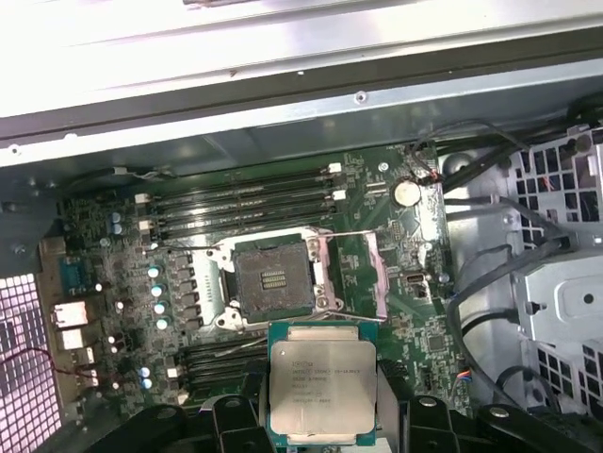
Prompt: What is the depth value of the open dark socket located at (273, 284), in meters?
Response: The camera is 0.298m from the open dark socket located at (273, 284).

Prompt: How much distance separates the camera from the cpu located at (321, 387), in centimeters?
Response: The camera is 14.7cm from the cpu located at (321, 387).

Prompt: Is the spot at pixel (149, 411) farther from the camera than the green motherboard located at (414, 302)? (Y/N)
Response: N

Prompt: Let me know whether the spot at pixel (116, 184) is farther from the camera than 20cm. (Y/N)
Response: Y

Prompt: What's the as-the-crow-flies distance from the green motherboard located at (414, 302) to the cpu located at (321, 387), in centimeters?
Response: Roughly 17.6cm.

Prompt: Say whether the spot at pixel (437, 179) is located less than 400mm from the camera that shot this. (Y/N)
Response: Y

